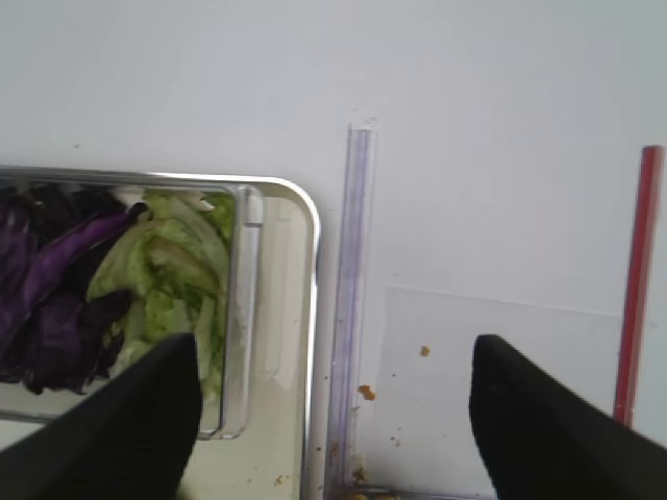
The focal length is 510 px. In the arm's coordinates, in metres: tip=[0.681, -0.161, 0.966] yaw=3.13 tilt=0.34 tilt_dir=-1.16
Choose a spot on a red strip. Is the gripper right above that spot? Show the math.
Red strip: at (636, 304)
Where the gripper would land: (379, 267)
Offset right in the picture: about 0.149 m
Offset up in the picture: about -0.019 m
Picture right, in the arm's axes = (cos(yaw), sin(yaw)) = (cos(3.13), sin(3.13)) = (-1.000, 0.012)
Picture up, in the arm's axes = (-sin(yaw), cos(yaw)) = (-0.012, -1.000)
Move = offset right * picture right + offset up * picture up = 0.149 * (-1.000, 0.012) + (-0.019) * (-0.012, -1.000) = (-0.149, 0.021) m
New position = tip + move = (0.681, -0.161) + (-0.149, 0.021) = (0.532, -0.140) m
Distance to move = sqrt((-0.149)^2 + 0.021^2) = 0.150 m
Lined up (within 0.02 m)? 0.150 >= 0.02, so no
